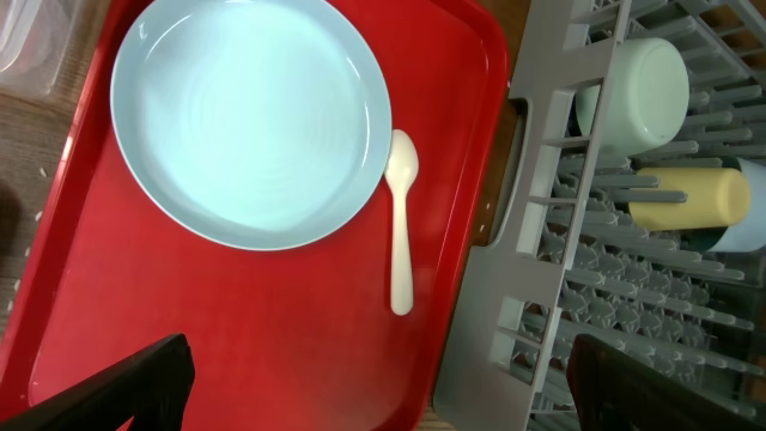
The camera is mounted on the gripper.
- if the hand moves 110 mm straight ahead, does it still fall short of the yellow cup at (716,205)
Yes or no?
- Yes
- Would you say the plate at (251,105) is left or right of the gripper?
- Left
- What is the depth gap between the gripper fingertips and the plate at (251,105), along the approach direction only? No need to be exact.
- 21 cm
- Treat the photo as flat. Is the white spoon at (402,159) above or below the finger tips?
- Above
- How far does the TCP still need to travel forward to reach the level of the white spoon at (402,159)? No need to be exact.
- 24 cm
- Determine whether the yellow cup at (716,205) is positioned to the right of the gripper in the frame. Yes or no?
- Yes
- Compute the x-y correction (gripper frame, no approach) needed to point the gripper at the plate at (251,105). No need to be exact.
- Left by 9 cm and up by 2 cm
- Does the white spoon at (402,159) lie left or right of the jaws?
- Right
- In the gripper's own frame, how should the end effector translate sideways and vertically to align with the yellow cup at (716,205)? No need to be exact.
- Right by 32 cm and down by 8 cm
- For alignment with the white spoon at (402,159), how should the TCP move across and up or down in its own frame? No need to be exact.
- Right by 2 cm and down by 3 cm
